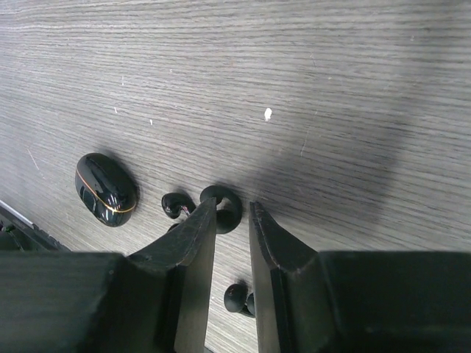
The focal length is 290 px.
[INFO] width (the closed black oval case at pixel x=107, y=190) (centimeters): 5.2
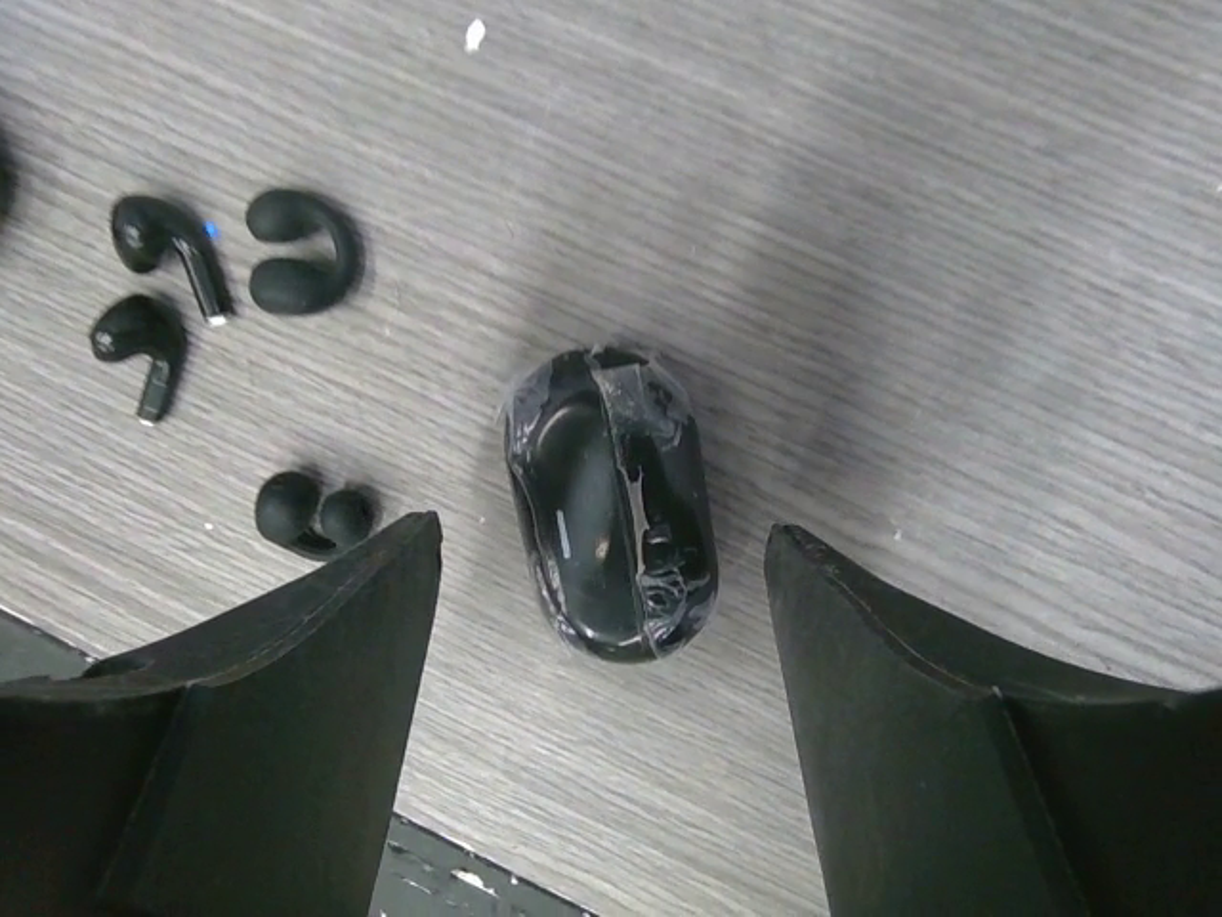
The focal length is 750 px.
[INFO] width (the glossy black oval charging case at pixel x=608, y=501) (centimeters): 3.3
